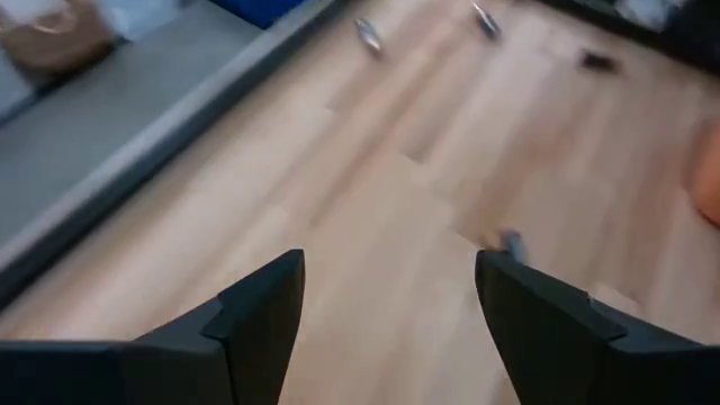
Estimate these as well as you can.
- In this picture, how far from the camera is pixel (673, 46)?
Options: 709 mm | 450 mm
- 450 mm
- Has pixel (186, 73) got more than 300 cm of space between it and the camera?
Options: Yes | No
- No
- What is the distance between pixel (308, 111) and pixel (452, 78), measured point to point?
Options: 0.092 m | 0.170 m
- 0.170 m
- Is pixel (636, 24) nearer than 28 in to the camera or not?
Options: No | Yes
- Yes
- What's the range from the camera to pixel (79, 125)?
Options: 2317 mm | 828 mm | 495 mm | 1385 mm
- 1385 mm
